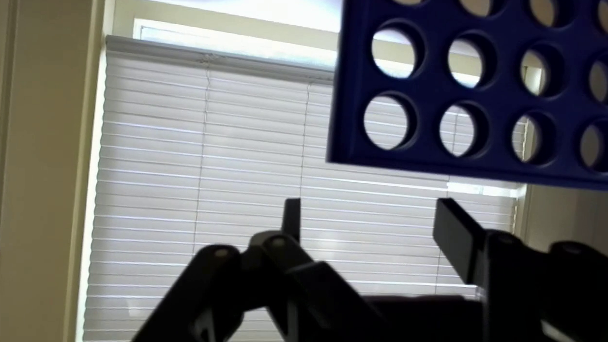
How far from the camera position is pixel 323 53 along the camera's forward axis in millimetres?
727

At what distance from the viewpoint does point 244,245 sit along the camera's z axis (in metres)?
0.689

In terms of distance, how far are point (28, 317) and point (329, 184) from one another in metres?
0.579

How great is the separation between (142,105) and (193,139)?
0.106 metres

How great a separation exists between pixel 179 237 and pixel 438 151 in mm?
598

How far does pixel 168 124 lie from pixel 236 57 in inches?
6.97

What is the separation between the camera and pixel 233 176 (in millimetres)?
679

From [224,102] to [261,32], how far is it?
0.164 metres

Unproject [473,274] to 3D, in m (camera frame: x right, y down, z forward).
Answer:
(0.062, 0.038, 0.129)

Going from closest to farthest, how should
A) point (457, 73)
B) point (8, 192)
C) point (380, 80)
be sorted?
point (380, 80)
point (8, 192)
point (457, 73)

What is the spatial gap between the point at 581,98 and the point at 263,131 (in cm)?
56.3

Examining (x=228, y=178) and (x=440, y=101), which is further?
(x=228, y=178)

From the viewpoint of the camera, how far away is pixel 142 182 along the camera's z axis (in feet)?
2.127

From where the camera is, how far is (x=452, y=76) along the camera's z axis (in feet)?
0.523

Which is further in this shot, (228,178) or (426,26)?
(228,178)

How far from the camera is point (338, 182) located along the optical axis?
720mm

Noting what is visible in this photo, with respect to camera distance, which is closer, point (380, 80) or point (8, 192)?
point (380, 80)

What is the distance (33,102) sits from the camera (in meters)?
0.602

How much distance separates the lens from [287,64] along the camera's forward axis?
68.7 cm

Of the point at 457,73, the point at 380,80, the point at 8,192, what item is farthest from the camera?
the point at 457,73

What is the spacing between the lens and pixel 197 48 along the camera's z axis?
66.2 centimetres

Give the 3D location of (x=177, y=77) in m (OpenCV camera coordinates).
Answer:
(-0.233, -0.173, 0.654)

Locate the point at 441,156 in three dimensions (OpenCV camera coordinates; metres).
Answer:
(0.062, -0.007, 0.161)
